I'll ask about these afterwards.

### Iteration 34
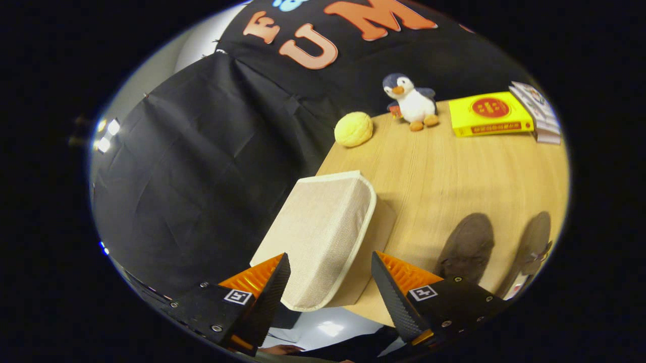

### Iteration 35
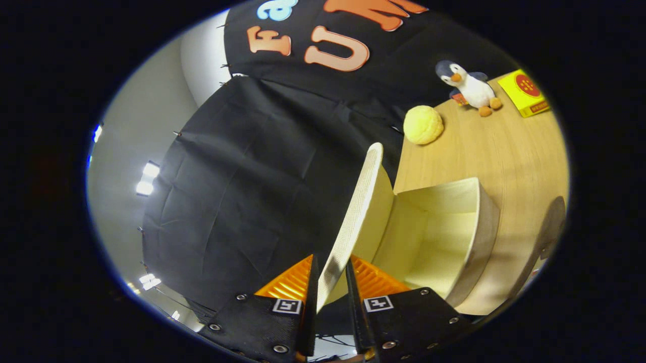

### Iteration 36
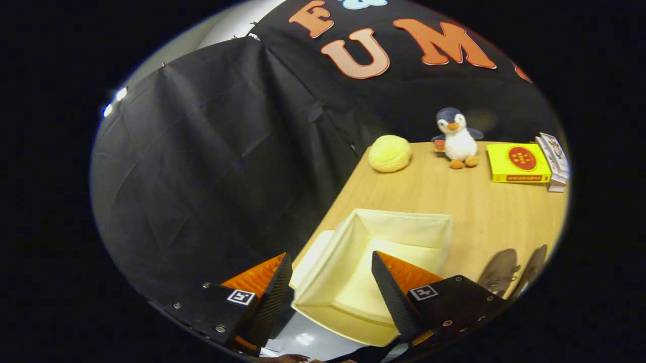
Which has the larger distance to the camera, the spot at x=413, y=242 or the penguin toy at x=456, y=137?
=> the penguin toy at x=456, y=137
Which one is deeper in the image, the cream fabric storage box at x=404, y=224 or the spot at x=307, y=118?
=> the spot at x=307, y=118
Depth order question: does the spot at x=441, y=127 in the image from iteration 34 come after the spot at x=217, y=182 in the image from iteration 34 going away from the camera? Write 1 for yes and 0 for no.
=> 0
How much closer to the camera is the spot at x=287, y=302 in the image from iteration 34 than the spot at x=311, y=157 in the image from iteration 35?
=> 74.9 cm
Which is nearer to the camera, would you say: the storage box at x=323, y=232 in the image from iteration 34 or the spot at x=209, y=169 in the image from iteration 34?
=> the storage box at x=323, y=232 in the image from iteration 34
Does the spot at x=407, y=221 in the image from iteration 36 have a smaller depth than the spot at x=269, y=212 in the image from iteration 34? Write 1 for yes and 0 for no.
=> 1
